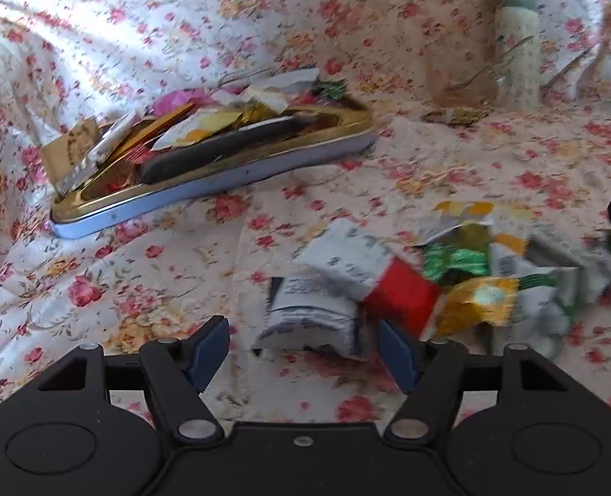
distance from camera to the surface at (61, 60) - 32.1 centimeters
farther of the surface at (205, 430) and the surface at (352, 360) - The surface at (352, 360)
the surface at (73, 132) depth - 28.7 centimeters
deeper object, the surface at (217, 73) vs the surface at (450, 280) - The surface at (217, 73)
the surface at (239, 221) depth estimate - 25.9 centimeters
